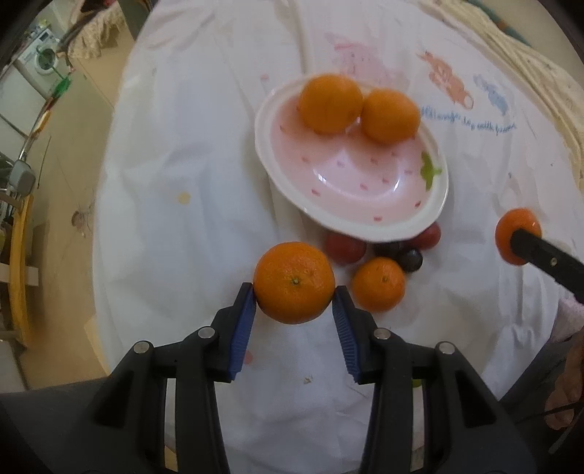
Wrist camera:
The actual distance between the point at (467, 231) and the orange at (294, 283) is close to 20.6 cm.
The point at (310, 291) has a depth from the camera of 10.4 cm.
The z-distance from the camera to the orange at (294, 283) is 10.4 cm.
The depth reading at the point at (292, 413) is 12.6 cm.
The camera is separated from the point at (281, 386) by 13.5 cm.
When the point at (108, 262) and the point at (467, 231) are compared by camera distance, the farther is the point at (467, 231).
